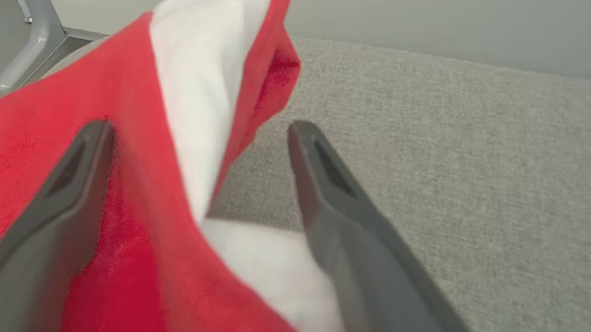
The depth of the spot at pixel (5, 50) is 0.779 m.
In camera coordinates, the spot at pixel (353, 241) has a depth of 0.078 m.
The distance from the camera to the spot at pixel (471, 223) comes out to 0.182 m.
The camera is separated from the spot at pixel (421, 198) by 0.189 m.
